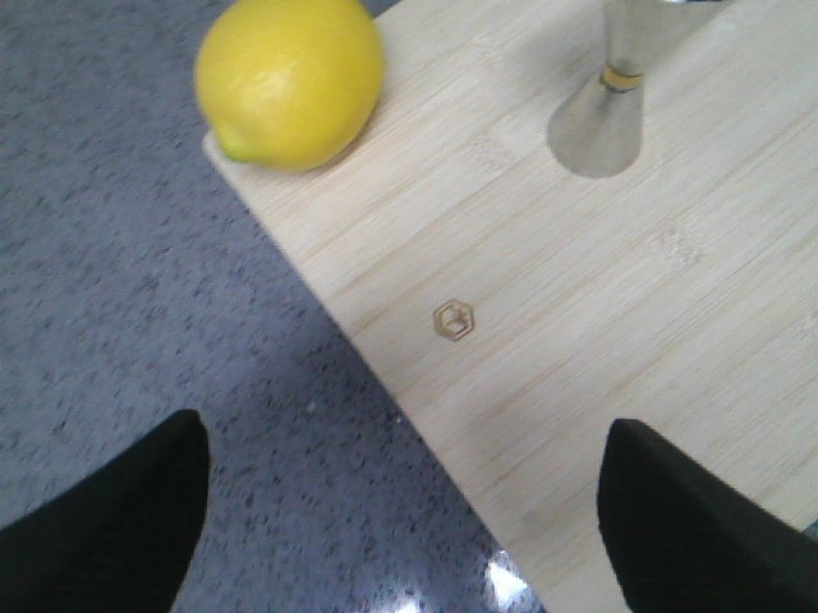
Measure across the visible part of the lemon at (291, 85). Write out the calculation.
True span ≈ 7.0 cm
Edges: (196, 85), (381, 85)
Span in the image = 381 - 196 = 185 px
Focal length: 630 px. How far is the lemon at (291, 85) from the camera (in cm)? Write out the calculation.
Depth = focal length * true span / span in the image = 630 * 7.0 / 185 = 23.8 cm
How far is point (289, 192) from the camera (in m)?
0.278
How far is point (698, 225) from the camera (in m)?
0.265
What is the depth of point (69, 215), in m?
0.303
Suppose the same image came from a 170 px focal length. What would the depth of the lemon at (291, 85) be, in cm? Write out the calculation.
Depth = focal length * true span / span in the image = 170 * 7.0 / 185 = 6.4 cm
